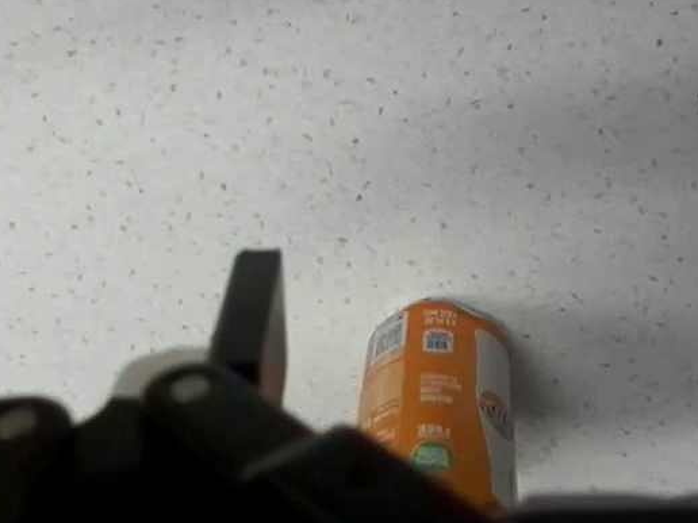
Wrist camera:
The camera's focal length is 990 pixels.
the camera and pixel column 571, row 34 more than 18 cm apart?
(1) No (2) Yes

(2) Yes

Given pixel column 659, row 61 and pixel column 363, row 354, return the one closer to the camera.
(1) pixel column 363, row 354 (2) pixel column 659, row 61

(2) pixel column 659, row 61

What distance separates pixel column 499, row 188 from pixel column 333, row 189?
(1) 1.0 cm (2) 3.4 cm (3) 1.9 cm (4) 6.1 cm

(4) 6.1 cm

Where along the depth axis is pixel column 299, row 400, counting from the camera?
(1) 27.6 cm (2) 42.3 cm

(2) 42.3 cm

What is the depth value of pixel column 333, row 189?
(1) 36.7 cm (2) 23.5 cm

(1) 36.7 cm

